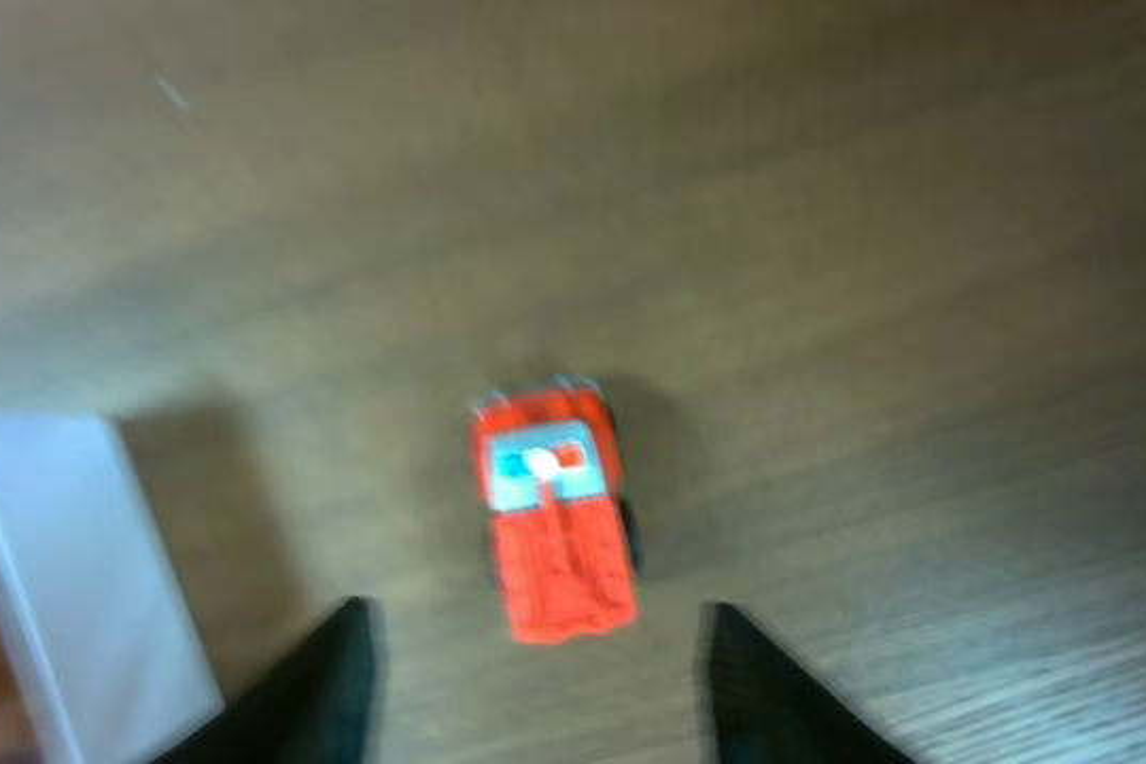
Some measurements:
I want to know how far the small orange toy @ x=548, y=453 is from the camera.
(1) 24.5 cm (2) 15.3 cm
-> (1) 24.5 cm
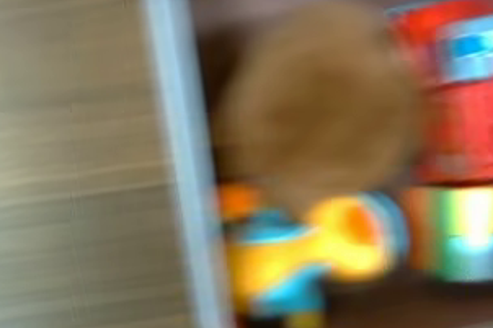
I want to know how far the brown plush @ x=317, y=115 is from the camera.
(1) 24.0 cm (2) 80.4 cm (3) 53.8 cm (4) 35.9 cm
-> (1) 24.0 cm
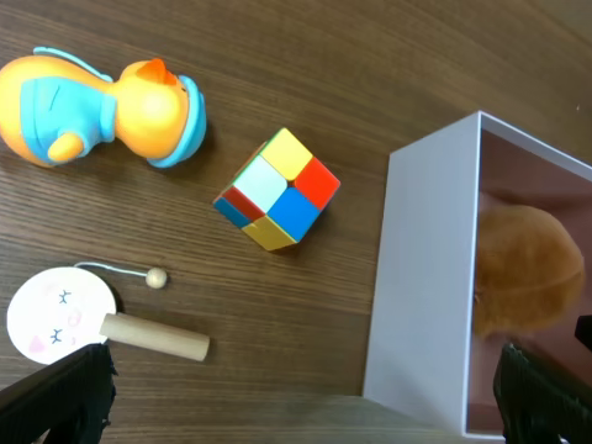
I want to know how far the small orange toy @ x=59, y=110 is from the camera.
(1) 4.1 cm (2) 18.6 cm (3) 1.9 cm (4) 8.7 cm
-> (2) 18.6 cm
